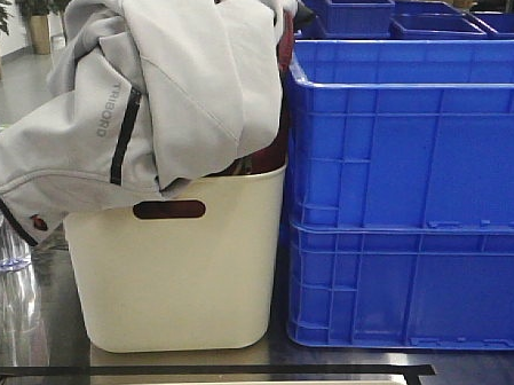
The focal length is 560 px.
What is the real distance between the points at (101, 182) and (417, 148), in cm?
32.7
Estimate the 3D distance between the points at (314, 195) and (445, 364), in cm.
26.7
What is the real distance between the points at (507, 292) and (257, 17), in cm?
42.5
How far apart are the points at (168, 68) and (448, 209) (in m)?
0.341
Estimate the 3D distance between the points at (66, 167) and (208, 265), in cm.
20.9
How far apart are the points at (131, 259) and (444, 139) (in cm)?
35.8
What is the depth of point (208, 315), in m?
0.661
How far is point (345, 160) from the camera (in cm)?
59.0
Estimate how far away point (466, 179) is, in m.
0.608
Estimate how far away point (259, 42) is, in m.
0.552
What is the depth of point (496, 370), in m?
0.665
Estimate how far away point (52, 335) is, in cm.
73.6
